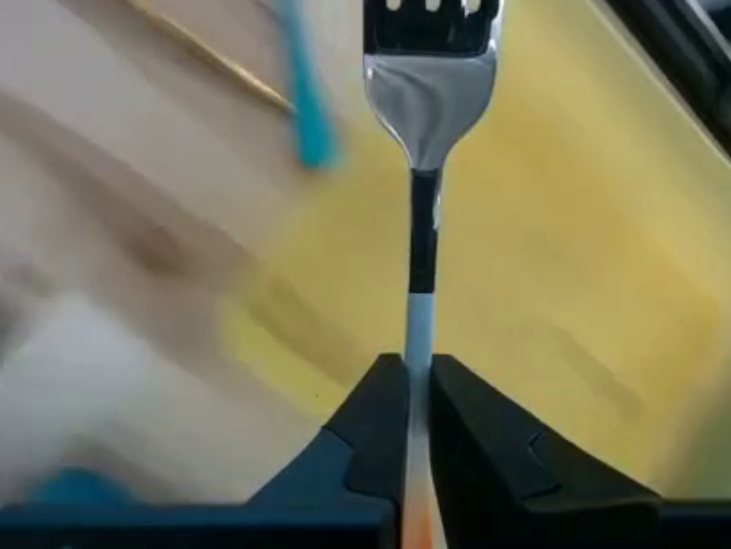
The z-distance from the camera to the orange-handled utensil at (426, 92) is ten centimetres.
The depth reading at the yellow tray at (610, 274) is thirty-one centimetres.
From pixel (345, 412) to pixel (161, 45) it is twenty-one centimetres.
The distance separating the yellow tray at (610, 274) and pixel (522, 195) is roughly seven centimetres.
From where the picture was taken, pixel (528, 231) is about thirty centimetres away.
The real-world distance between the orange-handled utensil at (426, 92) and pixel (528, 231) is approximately twenty-one centimetres.
